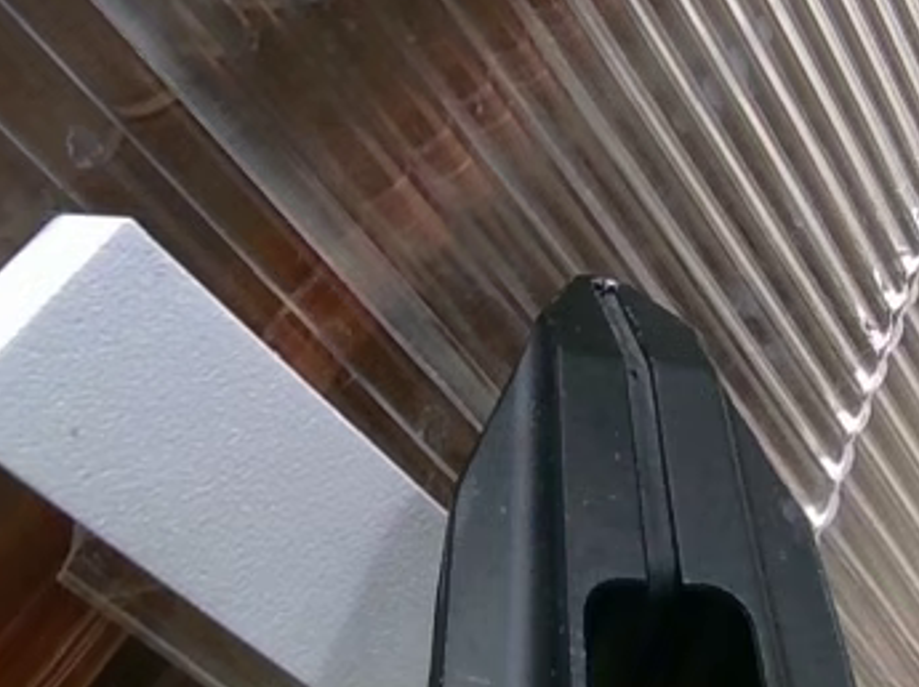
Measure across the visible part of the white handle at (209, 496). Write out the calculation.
Physical span ≈ 1.7 cm
Edges: (145, 568), (309, 386)
Span in the image = √((309 - 145)² + (568 - 386)²) = 245 px
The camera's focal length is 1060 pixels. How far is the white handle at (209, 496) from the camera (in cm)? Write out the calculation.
Distance from the camera = focal length · physical span / span in the image = 1060 · 1.7 / 245 = 7.4 cm
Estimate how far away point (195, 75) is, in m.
0.093
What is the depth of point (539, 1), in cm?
11.8
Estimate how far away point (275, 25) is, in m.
0.098
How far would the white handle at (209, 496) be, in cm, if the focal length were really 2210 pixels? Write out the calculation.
Distance from the camera = focal length · physical span / span in the image = 2210 · 1.7 / 245 = 15.3 cm
